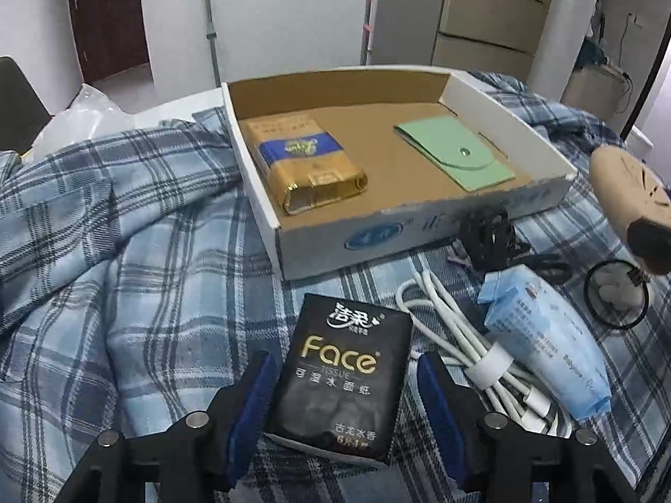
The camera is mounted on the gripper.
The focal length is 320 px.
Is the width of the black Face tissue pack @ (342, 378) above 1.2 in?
Yes
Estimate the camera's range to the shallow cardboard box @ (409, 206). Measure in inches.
I'd say 5.7 in.
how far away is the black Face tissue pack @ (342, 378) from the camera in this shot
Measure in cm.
11.5 cm.
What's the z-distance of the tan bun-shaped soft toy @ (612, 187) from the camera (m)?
It's roughly 0.112 m from the lens.
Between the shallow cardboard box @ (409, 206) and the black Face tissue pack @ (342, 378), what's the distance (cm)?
Around 8.3 cm.
